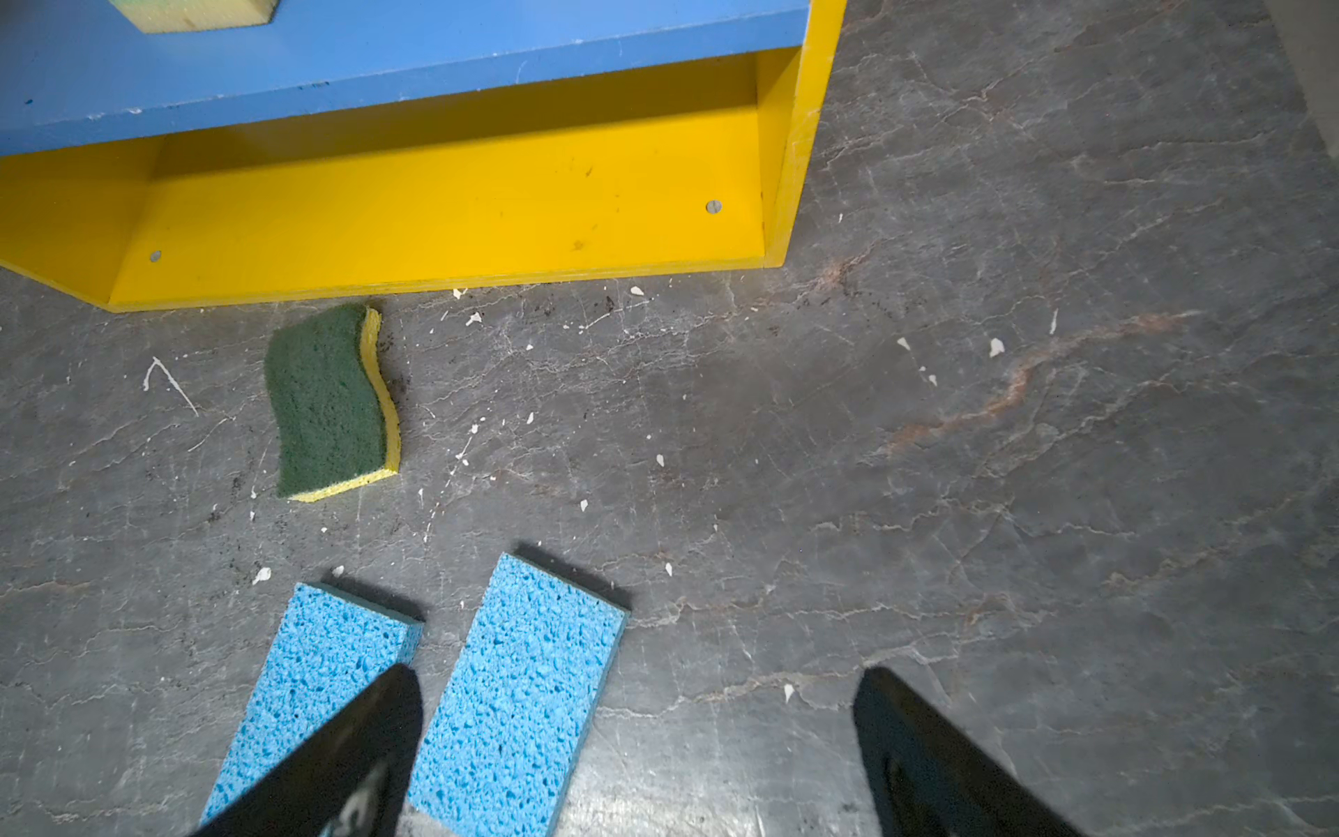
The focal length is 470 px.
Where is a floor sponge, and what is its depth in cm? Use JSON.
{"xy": [332, 405], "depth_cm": 28.8}
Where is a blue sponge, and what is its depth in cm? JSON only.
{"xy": [509, 727], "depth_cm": 23.4}
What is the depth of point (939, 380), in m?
0.261
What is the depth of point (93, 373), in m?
0.353
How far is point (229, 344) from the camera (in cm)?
34.1
